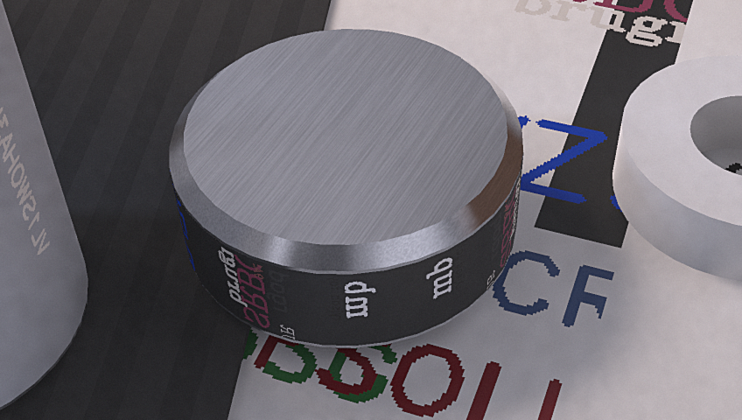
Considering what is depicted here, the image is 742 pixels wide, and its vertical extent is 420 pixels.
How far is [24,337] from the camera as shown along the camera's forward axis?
0.24 meters

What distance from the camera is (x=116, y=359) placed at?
261mm

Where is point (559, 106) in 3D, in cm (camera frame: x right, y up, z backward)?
(5.5, 3.0, -32.4)

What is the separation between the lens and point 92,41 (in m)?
0.35

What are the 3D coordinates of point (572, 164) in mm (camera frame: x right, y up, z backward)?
(56, 13, -307)

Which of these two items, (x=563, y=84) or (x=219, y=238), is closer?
(x=219, y=238)

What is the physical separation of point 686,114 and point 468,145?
0.07 meters

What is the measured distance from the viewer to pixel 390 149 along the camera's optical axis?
25.8cm

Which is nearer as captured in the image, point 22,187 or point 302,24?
point 22,187

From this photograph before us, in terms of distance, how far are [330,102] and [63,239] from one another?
71 millimetres

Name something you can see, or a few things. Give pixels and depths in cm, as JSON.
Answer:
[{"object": "can", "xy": [347, 186], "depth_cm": 25.0}]

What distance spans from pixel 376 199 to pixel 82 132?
11.2cm

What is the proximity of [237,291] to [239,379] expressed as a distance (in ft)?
0.07

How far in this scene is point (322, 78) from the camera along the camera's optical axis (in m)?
0.28

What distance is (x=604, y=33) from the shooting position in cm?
34.8

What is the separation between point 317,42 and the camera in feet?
0.94

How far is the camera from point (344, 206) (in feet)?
0.81
